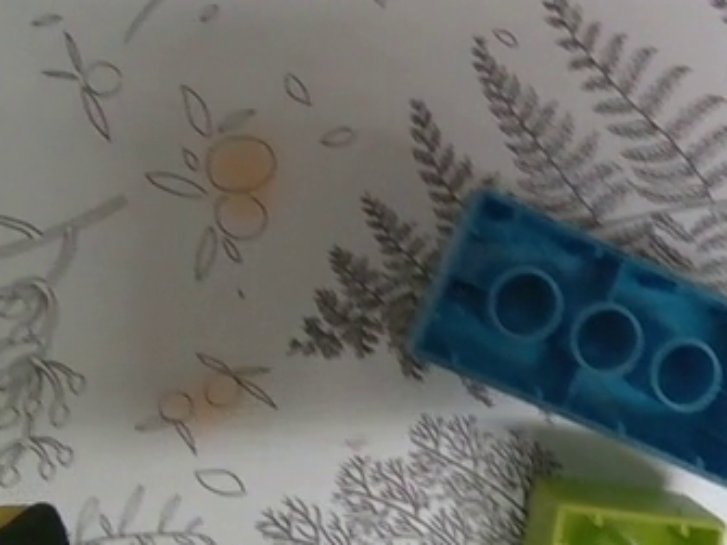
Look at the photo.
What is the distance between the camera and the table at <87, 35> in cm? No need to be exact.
17

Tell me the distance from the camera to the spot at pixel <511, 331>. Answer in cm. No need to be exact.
15

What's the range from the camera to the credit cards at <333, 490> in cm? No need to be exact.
Credit cards not found

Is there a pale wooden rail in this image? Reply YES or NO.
NO

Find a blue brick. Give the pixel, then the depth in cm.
<604, 335>, 15 centimetres

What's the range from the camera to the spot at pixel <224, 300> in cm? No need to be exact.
17

